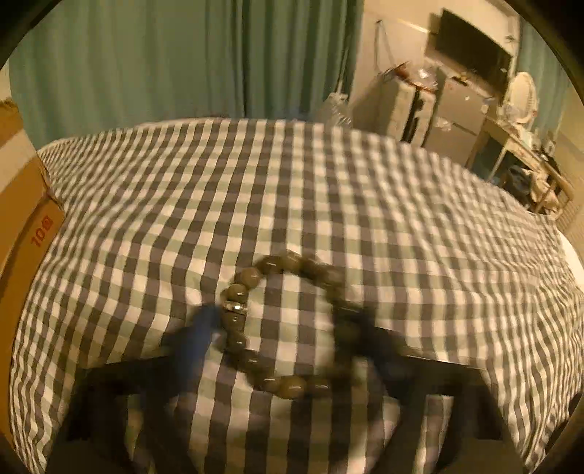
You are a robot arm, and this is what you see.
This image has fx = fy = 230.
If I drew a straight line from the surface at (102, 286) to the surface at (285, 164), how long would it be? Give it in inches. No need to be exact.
roughly 6 inches
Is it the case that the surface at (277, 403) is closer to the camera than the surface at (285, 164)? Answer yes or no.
yes
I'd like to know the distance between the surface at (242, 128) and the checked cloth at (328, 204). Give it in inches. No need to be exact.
roughly 5 inches
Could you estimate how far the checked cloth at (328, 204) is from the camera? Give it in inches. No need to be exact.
roughly 6 inches
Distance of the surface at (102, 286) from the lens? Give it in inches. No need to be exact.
roughly 4 inches
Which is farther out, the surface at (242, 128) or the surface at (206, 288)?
the surface at (242, 128)
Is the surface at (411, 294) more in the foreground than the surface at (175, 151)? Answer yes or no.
yes
